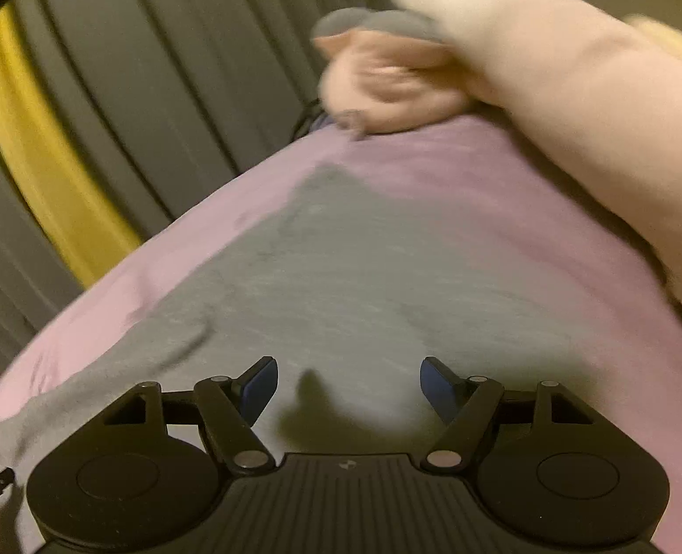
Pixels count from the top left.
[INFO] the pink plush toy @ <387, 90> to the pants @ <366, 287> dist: 26 centimetres.
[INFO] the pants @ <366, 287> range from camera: 22 centimetres.
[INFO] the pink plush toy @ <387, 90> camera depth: 34 centimetres.
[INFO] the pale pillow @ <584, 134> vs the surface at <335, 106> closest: The pale pillow @ <584, 134>.
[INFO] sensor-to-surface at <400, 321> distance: 19 centimetres.
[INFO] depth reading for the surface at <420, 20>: 27 centimetres.
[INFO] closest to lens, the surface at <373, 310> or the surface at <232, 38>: The surface at <373, 310>.
